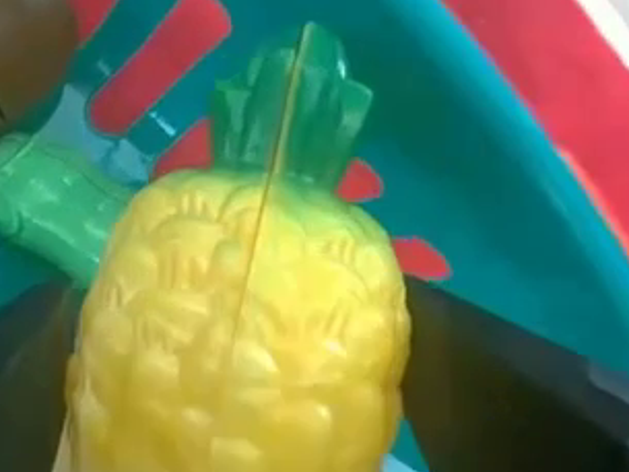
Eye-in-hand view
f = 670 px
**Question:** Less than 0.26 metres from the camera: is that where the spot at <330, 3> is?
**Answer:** yes

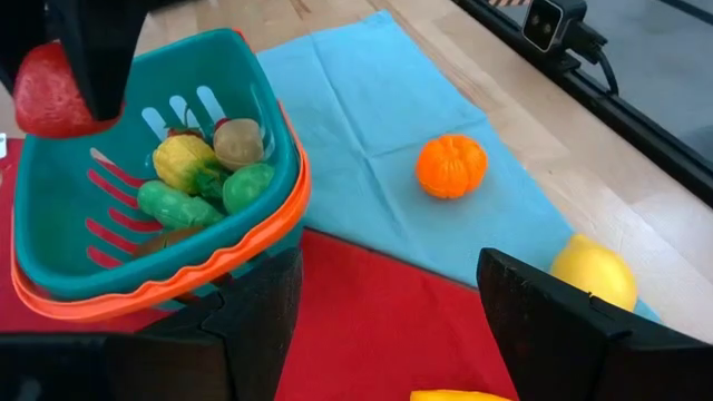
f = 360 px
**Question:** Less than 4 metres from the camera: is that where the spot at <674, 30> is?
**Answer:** yes

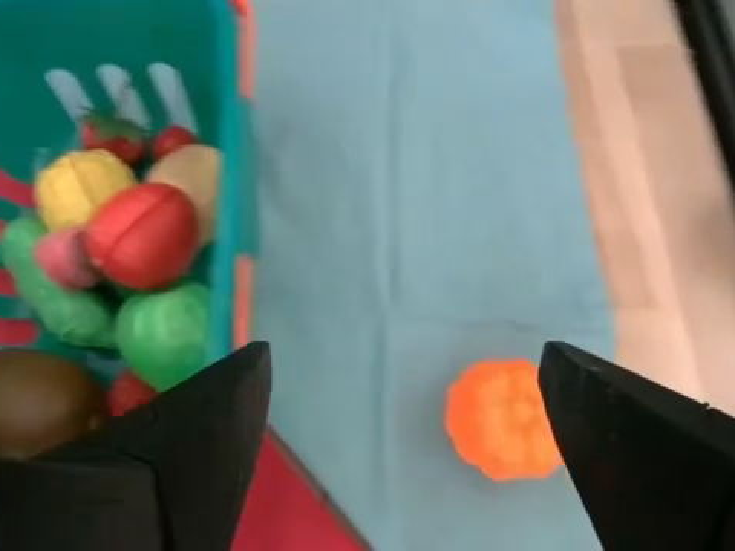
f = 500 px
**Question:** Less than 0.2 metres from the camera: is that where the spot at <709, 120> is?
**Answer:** no

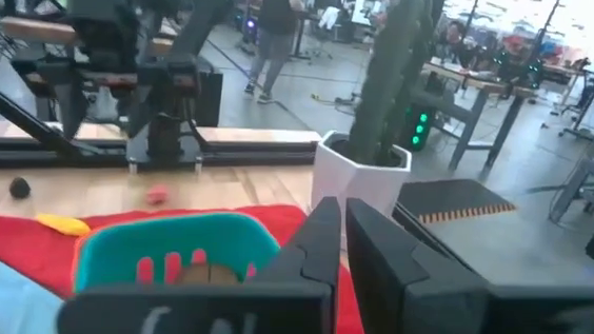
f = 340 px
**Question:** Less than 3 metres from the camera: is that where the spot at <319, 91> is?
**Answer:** no

